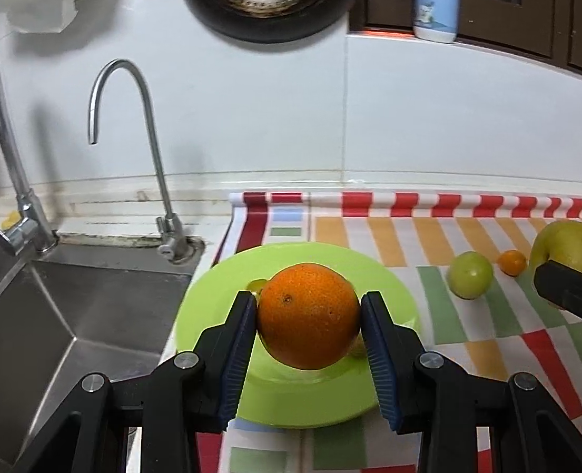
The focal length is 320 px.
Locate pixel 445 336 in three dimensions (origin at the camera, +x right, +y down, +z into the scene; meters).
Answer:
(0.145, 0.098, 0.273)

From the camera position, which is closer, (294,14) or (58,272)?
(294,14)

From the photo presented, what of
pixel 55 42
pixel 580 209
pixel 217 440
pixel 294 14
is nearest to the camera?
pixel 217 440

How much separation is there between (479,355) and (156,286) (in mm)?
370

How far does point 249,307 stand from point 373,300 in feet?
0.140

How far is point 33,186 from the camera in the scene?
0.482m

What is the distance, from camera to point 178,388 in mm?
67

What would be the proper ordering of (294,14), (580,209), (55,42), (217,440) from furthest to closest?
(580,209) → (55,42) → (294,14) → (217,440)

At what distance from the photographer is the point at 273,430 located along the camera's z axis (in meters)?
0.212

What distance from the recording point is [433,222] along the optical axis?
43.4 cm

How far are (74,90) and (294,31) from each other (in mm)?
348

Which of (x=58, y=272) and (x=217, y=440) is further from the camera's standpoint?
(x=58, y=272)

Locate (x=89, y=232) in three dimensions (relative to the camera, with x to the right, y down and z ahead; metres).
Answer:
(-0.331, -0.002, 0.458)

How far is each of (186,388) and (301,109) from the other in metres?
0.383

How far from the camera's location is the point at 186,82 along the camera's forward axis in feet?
1.242

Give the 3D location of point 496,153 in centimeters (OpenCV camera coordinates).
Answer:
(30.7, -12.2, 40.2)

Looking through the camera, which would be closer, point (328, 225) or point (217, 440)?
point (217, 440)

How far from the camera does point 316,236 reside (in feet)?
1.381

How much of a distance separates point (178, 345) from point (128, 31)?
396 millimetres

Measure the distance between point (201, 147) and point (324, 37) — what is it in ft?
0.734

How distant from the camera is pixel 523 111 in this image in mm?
359

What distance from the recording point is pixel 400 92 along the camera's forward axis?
370 millimetres

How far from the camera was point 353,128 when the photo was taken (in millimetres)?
404
